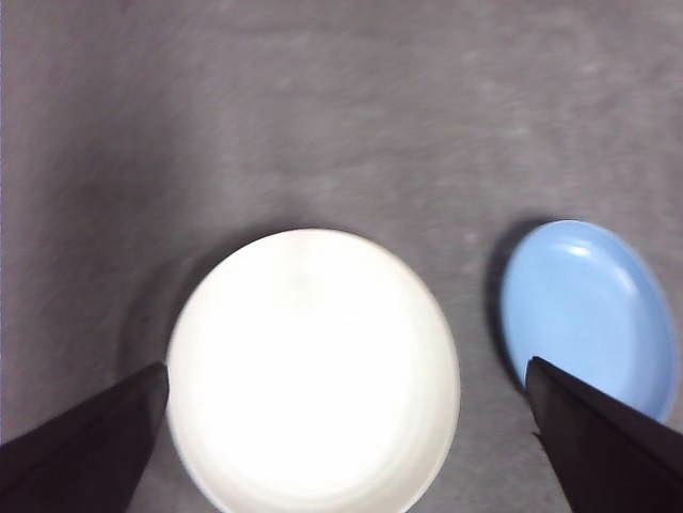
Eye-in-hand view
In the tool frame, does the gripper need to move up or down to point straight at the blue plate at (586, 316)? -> down
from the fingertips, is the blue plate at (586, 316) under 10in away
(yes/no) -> no
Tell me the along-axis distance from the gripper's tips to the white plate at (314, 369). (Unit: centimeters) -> 19.4cm
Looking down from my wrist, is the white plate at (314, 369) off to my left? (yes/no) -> yes
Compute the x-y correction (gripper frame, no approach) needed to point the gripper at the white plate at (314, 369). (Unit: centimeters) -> left 2.6cm, down 12.7cm
